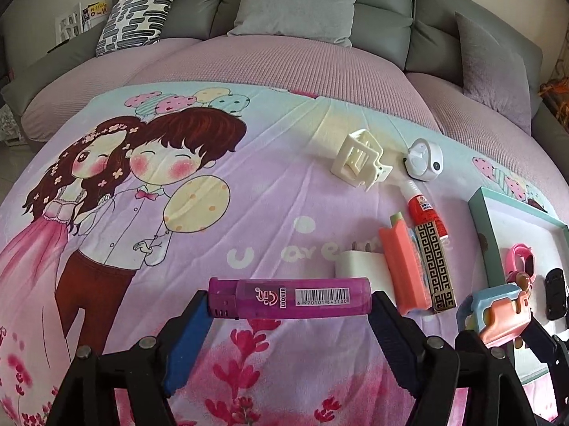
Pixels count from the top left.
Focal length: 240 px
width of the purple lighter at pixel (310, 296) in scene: 1.9 cm.
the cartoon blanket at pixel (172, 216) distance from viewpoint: 19.8 cm.
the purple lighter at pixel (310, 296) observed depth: 11.0 cm.
